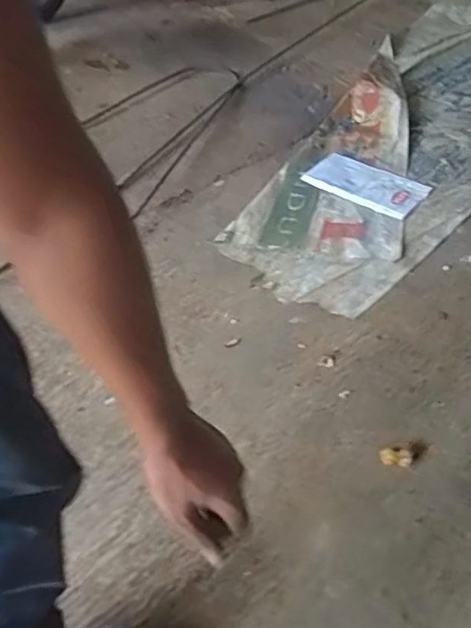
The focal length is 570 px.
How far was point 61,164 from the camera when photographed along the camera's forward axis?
1.107 feet

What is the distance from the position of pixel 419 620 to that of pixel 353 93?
1601mm

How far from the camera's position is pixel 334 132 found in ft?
6.019

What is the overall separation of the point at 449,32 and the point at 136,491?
6.858ft

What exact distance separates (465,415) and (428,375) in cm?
11.2

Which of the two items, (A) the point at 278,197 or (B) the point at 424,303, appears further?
(A) the point at 278,197

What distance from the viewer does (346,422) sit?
3.642 feet

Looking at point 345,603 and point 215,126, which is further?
point 215,126

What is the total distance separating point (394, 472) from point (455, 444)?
4.92 inches

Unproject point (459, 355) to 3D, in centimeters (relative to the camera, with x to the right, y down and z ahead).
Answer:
(46.7, 8.4, 116.0)

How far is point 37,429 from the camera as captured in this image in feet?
1.999

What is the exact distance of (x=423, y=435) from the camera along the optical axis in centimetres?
106.5

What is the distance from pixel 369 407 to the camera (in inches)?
44.11

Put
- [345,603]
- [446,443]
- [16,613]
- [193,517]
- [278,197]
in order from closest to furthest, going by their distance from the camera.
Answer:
[193,517]
[16,613]
[345,603]
[446,443]
[278,197]

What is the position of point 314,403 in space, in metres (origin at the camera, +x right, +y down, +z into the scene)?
(0.161, 0.166, 1.153)

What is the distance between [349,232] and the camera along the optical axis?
4.872ft

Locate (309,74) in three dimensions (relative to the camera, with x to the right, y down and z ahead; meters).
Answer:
(0.283, -0.923, 2.077)

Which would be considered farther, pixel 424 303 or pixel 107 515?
pixel 424 303

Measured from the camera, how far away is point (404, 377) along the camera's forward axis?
1153 mm

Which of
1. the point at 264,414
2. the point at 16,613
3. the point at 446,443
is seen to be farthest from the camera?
the point at 264,414

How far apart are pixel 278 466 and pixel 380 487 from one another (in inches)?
7.23

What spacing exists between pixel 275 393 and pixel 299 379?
2.14 inches

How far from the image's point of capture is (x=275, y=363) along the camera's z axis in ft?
4.056
